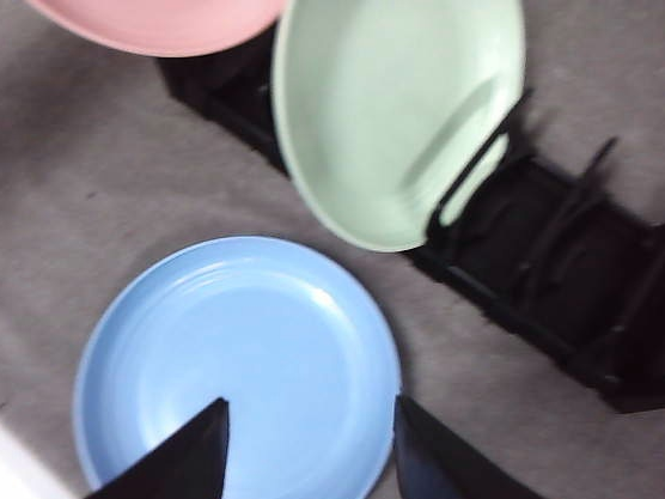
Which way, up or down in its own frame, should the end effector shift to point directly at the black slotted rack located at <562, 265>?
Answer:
Go down.
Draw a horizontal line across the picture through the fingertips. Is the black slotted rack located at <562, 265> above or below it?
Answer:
The black slotted rack located at <562, 265> appears above the fingertips in the picture.
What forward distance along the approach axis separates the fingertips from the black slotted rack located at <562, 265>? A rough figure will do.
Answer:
24 cm or so.
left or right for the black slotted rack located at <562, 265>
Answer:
Should be right.
